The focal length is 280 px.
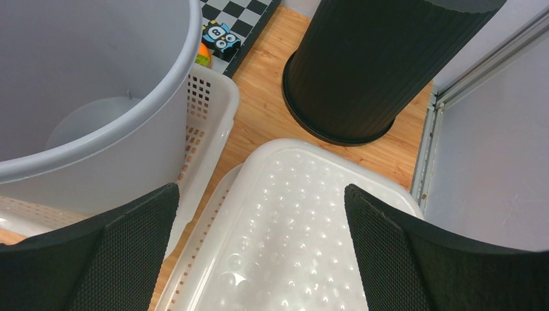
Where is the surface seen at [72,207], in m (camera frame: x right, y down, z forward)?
(-0.194, 0.052, 0.267)

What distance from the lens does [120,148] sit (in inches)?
7.97

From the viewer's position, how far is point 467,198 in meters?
0.445

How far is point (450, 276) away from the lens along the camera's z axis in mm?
61

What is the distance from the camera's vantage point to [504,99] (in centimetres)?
47.1

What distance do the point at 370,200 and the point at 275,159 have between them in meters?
0.199

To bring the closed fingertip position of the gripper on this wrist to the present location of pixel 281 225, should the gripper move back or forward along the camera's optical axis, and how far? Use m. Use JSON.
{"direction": "forward", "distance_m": 0.132}

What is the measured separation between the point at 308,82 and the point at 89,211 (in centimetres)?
34.3

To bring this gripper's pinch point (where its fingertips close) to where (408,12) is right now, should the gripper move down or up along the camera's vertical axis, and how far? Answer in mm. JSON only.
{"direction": "up", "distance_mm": 163}

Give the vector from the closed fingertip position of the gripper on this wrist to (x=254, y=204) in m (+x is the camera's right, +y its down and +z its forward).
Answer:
(-0.012, 0.032, 0.136)

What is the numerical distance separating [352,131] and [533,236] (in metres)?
0.264

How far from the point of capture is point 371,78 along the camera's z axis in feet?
1.194

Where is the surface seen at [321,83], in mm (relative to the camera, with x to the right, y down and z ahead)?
(75, -107, 421)

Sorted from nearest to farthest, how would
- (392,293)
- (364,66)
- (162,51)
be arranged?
1. (392,293)
2. (162,51)
3. (364,66)

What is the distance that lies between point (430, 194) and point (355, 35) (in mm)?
367

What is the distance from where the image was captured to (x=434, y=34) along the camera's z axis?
0.293m

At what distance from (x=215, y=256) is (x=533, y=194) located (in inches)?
15.53

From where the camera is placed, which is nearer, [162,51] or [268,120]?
[162,51]

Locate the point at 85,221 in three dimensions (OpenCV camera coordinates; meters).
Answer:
(-0.063, 0.023, 0.093)

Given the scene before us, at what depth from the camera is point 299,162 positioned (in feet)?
1.033

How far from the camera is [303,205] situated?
0.968ft

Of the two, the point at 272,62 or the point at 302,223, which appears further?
the point at 272,62

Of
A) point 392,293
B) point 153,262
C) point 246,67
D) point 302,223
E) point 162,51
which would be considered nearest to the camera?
point 392,293

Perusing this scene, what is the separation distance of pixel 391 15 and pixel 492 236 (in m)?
0.321

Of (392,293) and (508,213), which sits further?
(508,213)

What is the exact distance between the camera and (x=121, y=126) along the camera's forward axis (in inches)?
6.36

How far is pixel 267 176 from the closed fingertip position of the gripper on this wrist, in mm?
152
